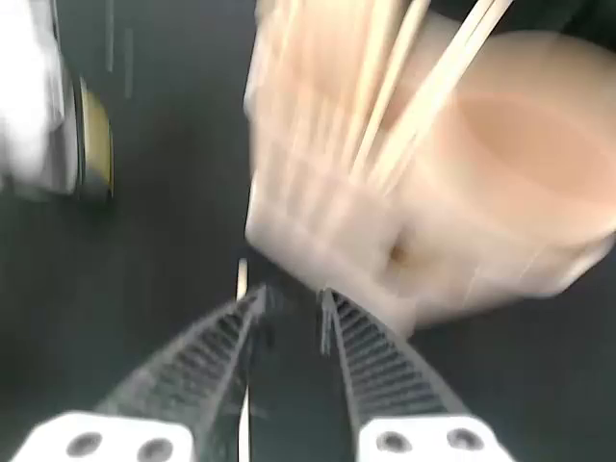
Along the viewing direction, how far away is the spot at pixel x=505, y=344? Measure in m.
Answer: 0.279
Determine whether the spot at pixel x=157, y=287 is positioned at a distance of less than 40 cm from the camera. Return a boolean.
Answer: true
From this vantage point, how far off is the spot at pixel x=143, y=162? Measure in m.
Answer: 0.276
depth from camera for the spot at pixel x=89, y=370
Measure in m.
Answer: 0.248
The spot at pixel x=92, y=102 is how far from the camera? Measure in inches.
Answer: 10.7
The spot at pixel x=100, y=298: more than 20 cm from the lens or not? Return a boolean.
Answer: true
